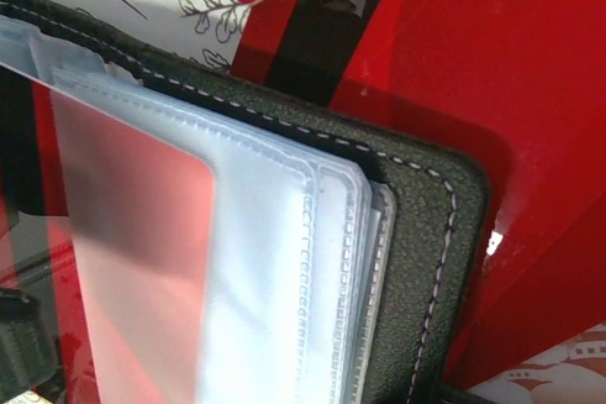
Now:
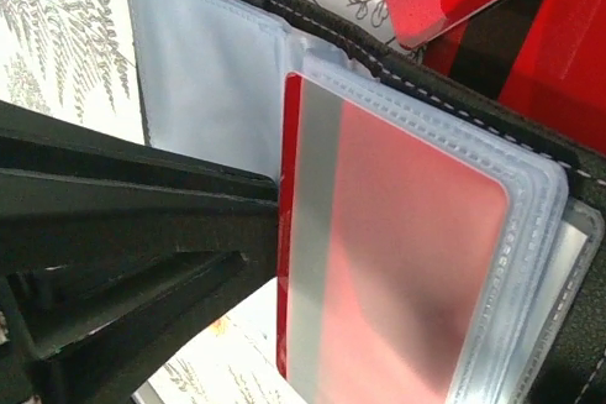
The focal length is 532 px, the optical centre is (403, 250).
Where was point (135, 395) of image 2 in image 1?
out of view
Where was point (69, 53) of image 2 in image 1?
out of view
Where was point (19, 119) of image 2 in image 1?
out of view
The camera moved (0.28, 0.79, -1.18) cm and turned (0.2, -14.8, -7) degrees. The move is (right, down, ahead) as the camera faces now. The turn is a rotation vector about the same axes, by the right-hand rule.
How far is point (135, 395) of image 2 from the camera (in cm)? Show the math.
In image 1: out of view, so can't triangulate
Estimated depth ≈ 32.8 cm
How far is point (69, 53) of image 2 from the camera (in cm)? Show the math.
In image 1: out of view, so can't triangulate
Estimated depth ≈ 21.9 cm
